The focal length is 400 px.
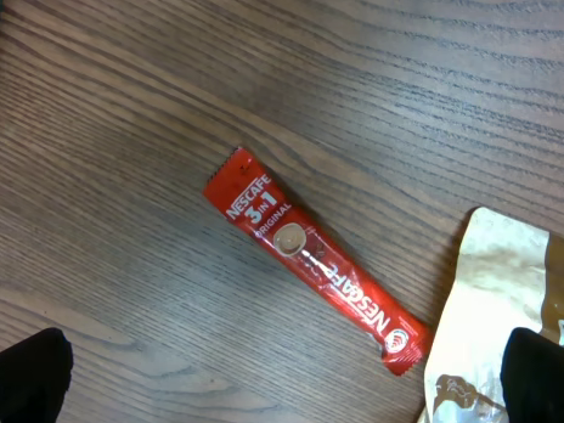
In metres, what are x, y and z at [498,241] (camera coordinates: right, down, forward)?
(0.116, 0.016, 0.211)

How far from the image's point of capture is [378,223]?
216mm

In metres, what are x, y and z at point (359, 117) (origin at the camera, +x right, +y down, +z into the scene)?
(0.039, -0.048, 0.201)

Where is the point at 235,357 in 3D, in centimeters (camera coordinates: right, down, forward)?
(-3.0, 9.2, 24.8)

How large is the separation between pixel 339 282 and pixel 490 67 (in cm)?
13.1

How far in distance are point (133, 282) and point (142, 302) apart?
0.046 ft

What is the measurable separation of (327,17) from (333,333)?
17.4 centimetres

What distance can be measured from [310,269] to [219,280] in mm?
57

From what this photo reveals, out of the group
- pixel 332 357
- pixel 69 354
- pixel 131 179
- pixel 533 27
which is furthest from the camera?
pixel 332 357

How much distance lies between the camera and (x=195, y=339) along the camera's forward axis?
247mm

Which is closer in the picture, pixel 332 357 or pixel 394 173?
pixel 394 173

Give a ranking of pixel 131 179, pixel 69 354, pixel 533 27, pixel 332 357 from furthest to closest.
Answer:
pixel 332 357 > pixel 131 179 > pixel 533 27 > pixel 69 354

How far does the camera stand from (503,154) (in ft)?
0.658

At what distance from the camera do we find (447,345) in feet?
0.737

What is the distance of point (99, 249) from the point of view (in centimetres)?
23.5

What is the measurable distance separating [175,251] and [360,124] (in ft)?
0.413

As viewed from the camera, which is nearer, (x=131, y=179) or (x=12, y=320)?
(x=131, y=179)

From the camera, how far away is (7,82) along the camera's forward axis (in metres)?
0.211

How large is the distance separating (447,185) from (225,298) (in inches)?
5.54

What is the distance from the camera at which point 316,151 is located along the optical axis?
20.8cm

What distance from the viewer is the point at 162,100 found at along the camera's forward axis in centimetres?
20.7

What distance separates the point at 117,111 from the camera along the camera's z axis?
211 mm

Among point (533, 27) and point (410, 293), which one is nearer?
point (533, 27)
